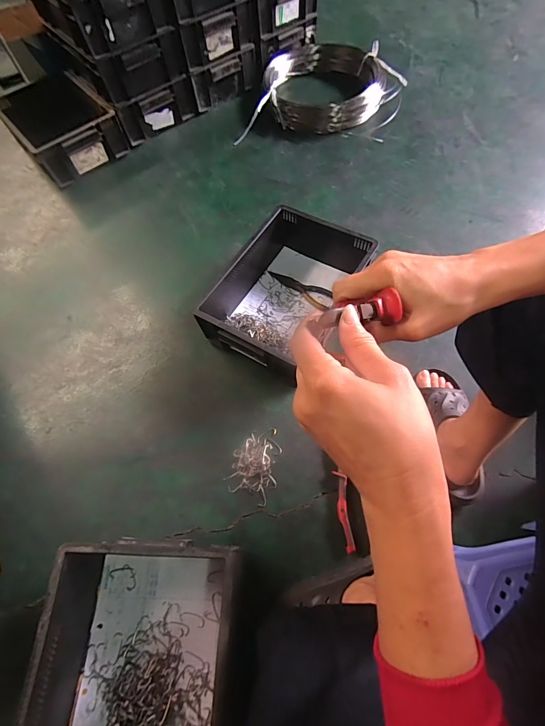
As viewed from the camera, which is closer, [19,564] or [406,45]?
[19,564]

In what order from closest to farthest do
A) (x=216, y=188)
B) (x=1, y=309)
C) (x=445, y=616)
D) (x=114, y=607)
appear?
(x=445, y=616), (x=114, y=607), (x=1, y=309), (x=216, y=188)

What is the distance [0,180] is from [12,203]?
138 millimetres

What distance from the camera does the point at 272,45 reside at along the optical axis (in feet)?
3.692

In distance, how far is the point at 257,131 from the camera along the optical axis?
107.0 centimetres

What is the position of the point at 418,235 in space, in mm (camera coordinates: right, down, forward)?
(365, -318, 856)

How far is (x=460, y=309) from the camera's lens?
0.250 metres

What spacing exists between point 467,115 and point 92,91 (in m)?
1.118

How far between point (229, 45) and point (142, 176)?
47.6cm

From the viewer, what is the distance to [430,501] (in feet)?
0.558

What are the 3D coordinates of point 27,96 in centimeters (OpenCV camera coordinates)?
(-74.4, -80.8, 108.1)

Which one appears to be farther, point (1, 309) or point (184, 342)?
point (1, 309)

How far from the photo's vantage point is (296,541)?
0.575 m

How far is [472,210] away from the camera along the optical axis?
0.881 metres

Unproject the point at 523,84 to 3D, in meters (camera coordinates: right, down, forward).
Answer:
(0.799, -0.884, 1.090)

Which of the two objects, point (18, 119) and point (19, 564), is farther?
point (18, 119)

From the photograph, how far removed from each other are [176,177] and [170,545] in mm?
984

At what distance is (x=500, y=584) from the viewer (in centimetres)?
40.9

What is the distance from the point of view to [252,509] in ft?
1.963

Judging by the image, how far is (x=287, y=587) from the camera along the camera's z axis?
0.532m

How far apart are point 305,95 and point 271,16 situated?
0.732ft

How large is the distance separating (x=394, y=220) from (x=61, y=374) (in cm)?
86.8

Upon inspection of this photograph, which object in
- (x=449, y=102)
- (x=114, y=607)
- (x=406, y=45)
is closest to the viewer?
(x=114, y=607)
